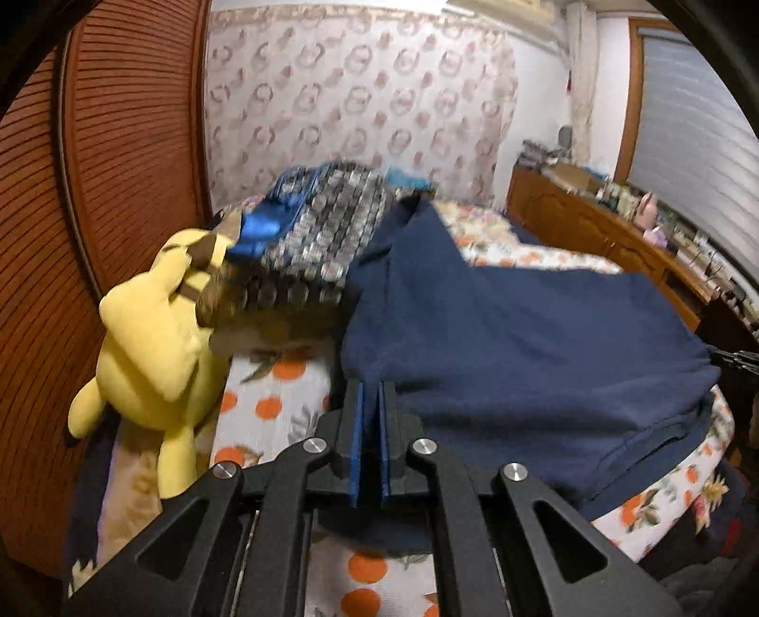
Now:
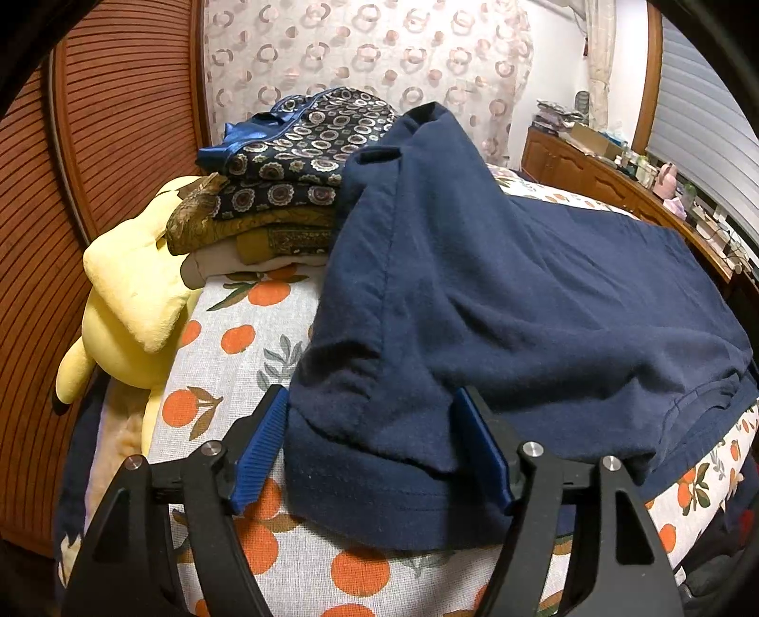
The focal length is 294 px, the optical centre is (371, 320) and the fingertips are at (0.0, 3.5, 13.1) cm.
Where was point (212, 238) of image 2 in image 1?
[239, 322]
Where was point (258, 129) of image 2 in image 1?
[271, 217]
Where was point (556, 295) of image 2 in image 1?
[516, 365]
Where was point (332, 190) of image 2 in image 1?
[338, 292]
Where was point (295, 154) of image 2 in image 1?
[306, 256]
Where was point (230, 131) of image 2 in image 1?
[246, 219]
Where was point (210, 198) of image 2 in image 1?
[232, 283]
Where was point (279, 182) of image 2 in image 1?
[295, 284]
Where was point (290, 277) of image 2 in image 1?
[304, 355]
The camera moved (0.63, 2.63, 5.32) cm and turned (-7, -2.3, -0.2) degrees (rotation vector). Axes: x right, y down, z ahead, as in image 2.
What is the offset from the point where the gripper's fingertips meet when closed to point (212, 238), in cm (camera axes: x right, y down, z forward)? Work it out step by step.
In image 1: (239, 322)
Lens distortion: too large to triangulate
Estimated depth ≈ 15.2 cm
Right of the camera ≈ -9.6 cm
Down from the camera ≈ -4.9 cm
Offset = (right, down, depth) − fingertips = (-9.6, -4.9, 15.2) − (0.0, 3.5, 13.1) = (-9.6, -8.4, 2.1) cm
Would the fingertips close on that exact spot? no
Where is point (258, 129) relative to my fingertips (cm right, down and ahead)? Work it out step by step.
In image 1: (271, 217)
Lens distortion: too large to triangulate
Estimated depth ≈ 18.3 cm
Right of the camera ≈ -8.9 cm
Down from the camera ≈ -15.1 cm
Offset = (right, down, depth) − fingertips = (-8.9, -15.1, 18.3) − (0.0, 3.5, 13.1) = (-8.9, -18.6, 5.2) cm
Would the fingertips close on that exact spot? no
